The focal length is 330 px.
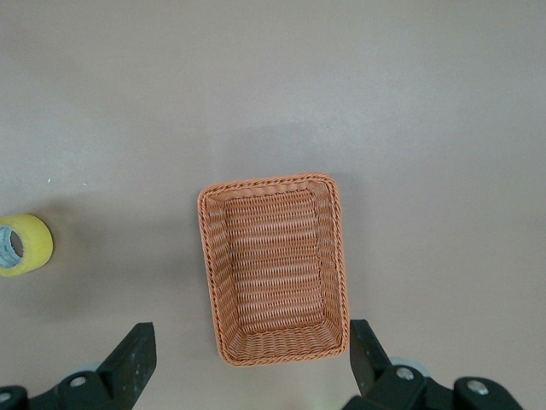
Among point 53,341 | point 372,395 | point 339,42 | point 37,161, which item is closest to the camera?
point 372,395

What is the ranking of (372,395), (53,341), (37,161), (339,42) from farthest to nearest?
(53,341) > (37,161) > (339,42) > (372,395)

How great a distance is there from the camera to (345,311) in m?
0.589

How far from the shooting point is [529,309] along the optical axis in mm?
647

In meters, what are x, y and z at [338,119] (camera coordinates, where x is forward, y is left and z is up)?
(0.603, -0.115, 0.159)

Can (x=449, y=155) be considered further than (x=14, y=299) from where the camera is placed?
No

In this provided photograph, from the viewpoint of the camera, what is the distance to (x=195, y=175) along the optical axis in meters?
0.622

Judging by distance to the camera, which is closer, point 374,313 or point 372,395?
point 372,395

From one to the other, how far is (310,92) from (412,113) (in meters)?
0.189

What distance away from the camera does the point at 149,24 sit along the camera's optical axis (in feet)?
1.919

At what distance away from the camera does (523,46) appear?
0.579 meters

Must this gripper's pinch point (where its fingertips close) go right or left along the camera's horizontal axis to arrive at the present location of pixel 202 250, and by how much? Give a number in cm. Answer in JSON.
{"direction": "left", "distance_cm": 13.0}

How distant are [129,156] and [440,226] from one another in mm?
605

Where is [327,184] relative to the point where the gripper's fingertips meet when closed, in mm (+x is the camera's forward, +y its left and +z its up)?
(397, -99, 97)

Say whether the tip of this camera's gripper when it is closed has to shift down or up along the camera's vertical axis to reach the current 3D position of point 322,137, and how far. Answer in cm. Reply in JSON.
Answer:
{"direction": "up", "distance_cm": 18.6}

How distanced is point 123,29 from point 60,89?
6.30 inches

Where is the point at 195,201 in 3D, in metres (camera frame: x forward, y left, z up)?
(0.628, 0.151, 0.010)

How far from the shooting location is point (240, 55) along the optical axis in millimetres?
590

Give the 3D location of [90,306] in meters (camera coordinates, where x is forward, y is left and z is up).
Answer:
(0.661, 0.374, -0.202)

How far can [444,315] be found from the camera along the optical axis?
652 mm

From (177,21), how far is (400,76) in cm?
41.2

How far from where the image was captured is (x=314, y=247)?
2.078 ft

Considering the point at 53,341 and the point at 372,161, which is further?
the point at 53,341

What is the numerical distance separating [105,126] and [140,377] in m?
0.589

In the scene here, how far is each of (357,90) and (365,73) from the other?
34 millimetres

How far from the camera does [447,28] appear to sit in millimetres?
577

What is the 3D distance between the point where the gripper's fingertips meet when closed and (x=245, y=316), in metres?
0.518
